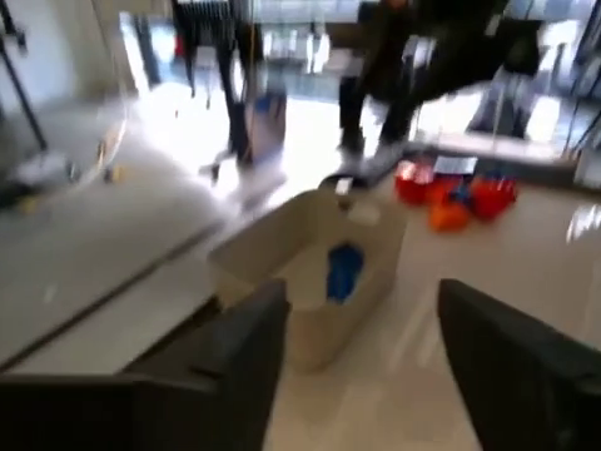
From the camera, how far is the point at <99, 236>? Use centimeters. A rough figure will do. Estimated at 228 centimeters.
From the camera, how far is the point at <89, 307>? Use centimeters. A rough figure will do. Estimated at 176 centimeters.
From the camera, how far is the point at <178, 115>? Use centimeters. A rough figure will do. Estimated at 408 centimeters.
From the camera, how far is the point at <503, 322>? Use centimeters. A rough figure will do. Estimated at 8 centimeters.
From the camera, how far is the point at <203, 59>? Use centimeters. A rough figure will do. Estimated at 249 centimeters.
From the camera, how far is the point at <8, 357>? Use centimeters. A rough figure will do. Estimated at 153 centimeters.
